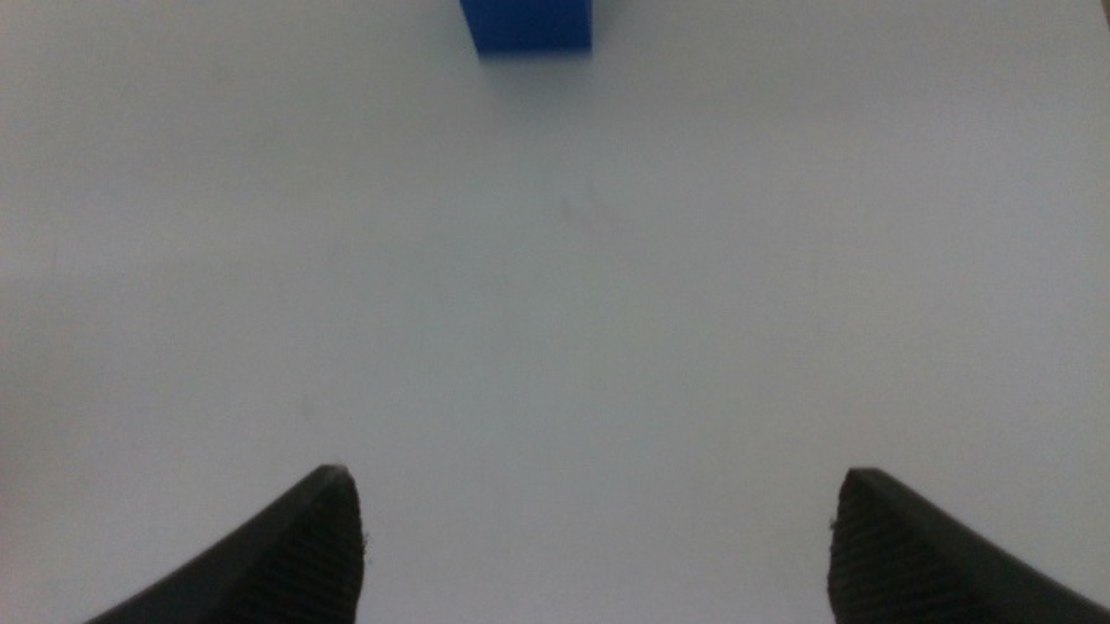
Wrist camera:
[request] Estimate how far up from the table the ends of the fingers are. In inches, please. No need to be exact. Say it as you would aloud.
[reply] Seven inches.
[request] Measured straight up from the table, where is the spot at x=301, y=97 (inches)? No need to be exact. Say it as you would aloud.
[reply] Zero inches.
